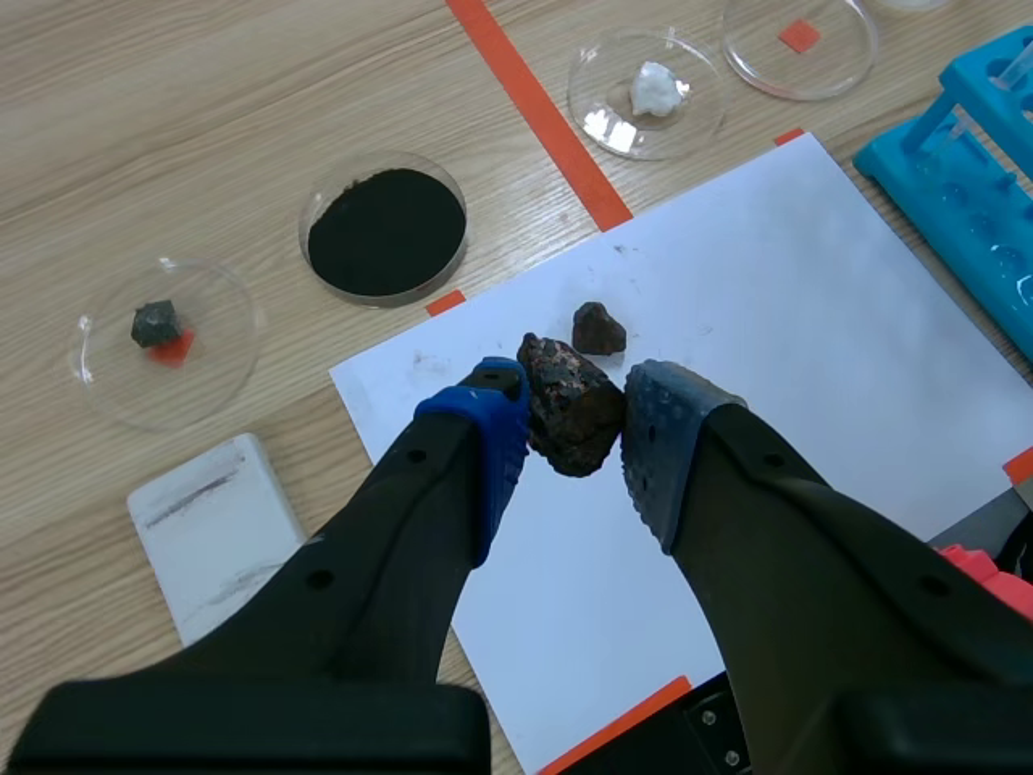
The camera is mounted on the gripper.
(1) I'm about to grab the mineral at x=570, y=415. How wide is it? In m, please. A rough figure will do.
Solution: 0.02 m
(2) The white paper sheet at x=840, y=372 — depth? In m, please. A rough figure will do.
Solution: 0.31 m
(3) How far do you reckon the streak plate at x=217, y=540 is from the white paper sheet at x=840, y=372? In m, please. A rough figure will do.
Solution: 0.30 m
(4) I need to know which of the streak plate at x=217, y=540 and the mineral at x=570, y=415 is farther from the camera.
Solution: the streak plate
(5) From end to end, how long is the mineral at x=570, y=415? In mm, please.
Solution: 28 mm
